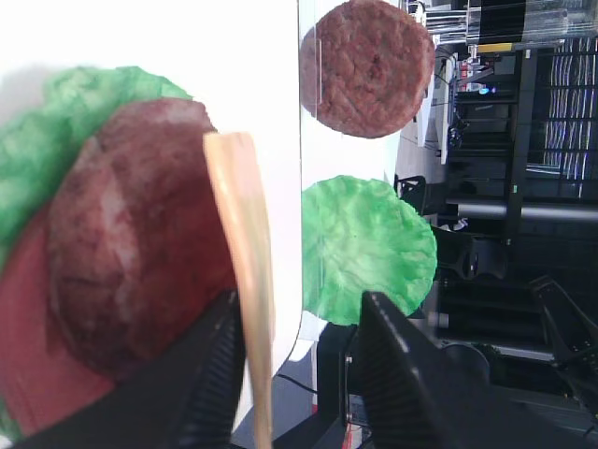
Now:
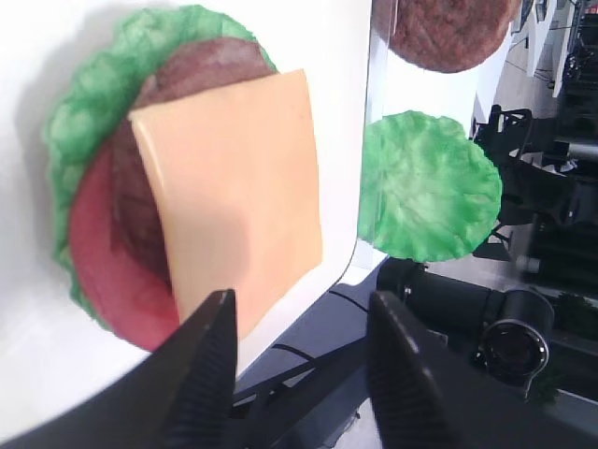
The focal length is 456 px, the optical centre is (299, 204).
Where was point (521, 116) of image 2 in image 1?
[416, 182]
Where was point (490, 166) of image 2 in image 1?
[422, 222]
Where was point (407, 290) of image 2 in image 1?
[348, 359]
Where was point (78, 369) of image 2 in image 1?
out of view
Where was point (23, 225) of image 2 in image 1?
out of view
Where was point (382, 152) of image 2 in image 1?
[318, 218]
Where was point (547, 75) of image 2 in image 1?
[433, 145]
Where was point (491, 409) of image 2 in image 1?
on the gripper
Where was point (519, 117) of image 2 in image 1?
[413, 183]
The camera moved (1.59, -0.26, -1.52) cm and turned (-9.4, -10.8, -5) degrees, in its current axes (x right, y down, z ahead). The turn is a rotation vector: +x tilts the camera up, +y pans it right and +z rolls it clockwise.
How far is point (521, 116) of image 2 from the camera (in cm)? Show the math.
In image 1: (416, 182)
Lens distortion: small
Corrected for the turn = (416, 182) rotated by (9.4, 10.8, 5) degrees = (522, 117)
Shift in x = 522 - 521 = 1 px, too small to triangulate
Depth ≈ 309.2 cm
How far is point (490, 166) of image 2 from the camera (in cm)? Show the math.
In image 1: (422, 222)
Lens distortion: small
Corrected for the turn = (422, 222) rotated by (9.4, 10.8, 5) degrees = (523, 161)
Shift in x = 523 - 490 = 33 px
Pixels from centre = 523 - 299 = 224 px
Depth = (focal length × move right - pixels from centre × move ahead) / shift = (456 × 1.59 - 224 × (-1.52)) / 33 = (725.04 - (-340.48)) / 33 = 1065.52 / 33 = 32.3 cm
